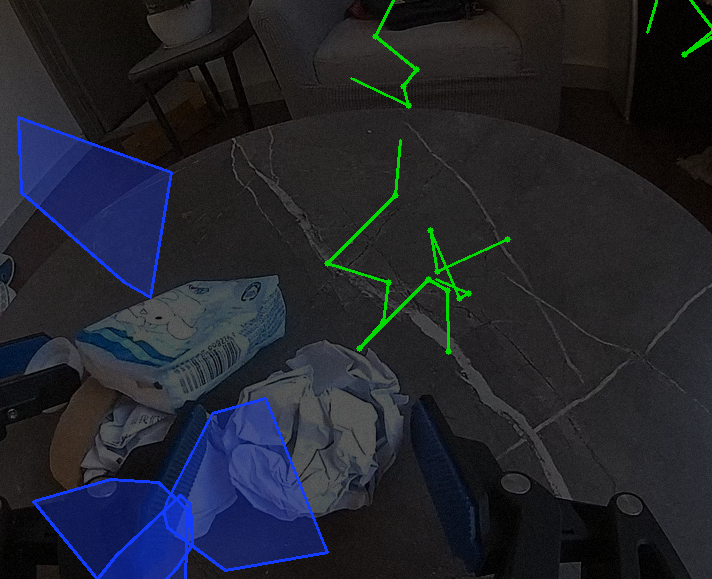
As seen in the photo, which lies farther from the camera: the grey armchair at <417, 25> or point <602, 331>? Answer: the grey armchair at <417, 25>
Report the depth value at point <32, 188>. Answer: 63.7 inches
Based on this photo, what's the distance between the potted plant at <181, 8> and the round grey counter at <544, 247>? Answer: 52.2 inches
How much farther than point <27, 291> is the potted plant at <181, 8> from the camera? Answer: 29.2 inches
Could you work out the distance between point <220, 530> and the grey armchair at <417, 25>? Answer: 42.7 inches
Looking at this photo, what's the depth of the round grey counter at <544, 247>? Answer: 6.8 inches
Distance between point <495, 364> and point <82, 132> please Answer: 100.0 inches
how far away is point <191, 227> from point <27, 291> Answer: 6.0 inches
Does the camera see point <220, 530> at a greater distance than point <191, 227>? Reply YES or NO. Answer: NO
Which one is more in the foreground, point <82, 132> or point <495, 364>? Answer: point <495, 364>
